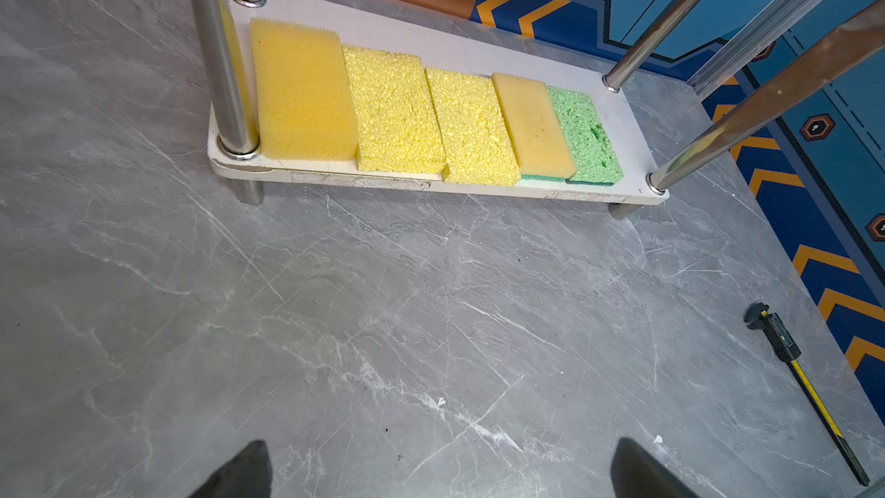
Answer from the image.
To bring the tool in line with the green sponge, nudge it right.
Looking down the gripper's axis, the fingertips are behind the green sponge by 0.35 m.
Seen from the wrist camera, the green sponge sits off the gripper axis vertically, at 0.03 m up.
